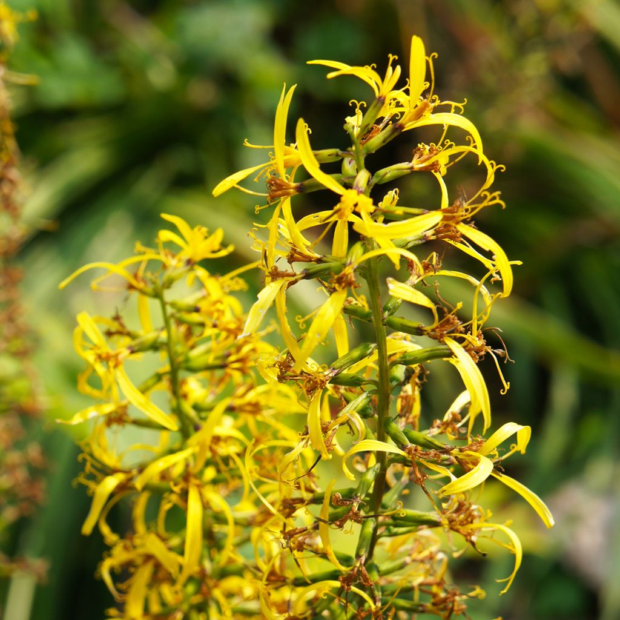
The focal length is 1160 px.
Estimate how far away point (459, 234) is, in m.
0.22
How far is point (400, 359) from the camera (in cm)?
22.1
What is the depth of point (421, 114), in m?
0.22
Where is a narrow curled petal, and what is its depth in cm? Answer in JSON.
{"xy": [192, 533], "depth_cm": 24.2}
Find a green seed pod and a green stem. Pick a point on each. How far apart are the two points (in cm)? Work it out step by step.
Green seed pod: pixel (422, 355), depth ≈ 21.8 cm
Green stem: pixel (381, 385), depth ≈ 21.8 cm
Offset in the image plane ≈ 1.0 cm
Depth offset = 21.8 - 21.8 = 0.0 cm
Total distance = √(offset in the image plane² + depth offset²) = √(1.0² + 0.0²) = 1.0 cm
